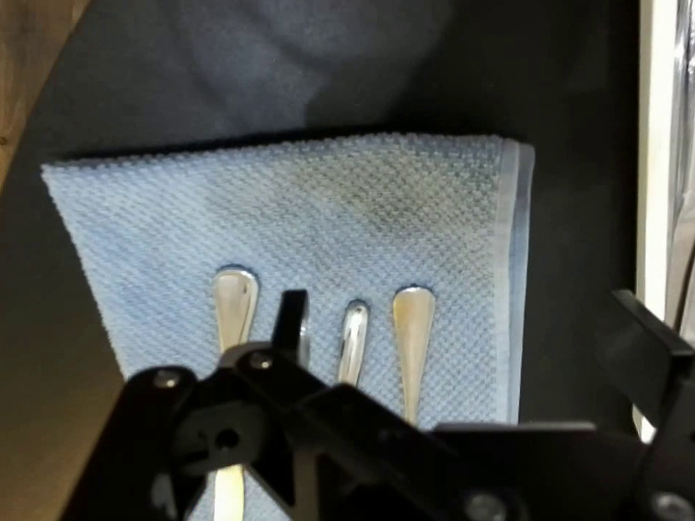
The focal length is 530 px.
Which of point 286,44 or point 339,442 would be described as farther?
point 286,44

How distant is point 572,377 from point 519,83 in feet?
0.53

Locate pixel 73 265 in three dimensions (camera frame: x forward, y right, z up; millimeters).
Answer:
(273, -139, -2)

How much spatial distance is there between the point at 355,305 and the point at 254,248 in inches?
2.22

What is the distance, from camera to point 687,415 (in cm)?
8.9

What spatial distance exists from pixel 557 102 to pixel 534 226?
0.06m

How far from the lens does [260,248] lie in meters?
0.25

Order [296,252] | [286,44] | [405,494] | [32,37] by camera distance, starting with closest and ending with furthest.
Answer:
[405,494] → [286,44] → [296,252] → [32,37]

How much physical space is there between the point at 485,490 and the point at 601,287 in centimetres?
22.3

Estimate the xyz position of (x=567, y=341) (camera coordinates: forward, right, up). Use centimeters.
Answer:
(27.8, 11.6, -4.3)

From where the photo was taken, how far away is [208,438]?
11.3 centimetres

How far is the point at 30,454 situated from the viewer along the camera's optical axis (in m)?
0.34

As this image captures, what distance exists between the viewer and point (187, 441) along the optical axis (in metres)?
0.11

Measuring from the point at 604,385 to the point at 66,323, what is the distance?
0.29 metres

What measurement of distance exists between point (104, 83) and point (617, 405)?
310mm

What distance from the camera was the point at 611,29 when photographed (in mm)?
217

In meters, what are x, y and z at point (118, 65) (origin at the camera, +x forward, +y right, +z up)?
(0.232, -0.099, 0.085)

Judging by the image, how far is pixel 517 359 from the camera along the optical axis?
28.2 centimetres

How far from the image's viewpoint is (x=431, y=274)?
25.3 cm

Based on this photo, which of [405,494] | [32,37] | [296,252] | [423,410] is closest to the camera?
[405,494]

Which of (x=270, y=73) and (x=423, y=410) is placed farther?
(x=423, y=410)

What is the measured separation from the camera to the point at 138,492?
80 millimetres

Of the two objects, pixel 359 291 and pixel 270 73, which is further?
pixel 359 291
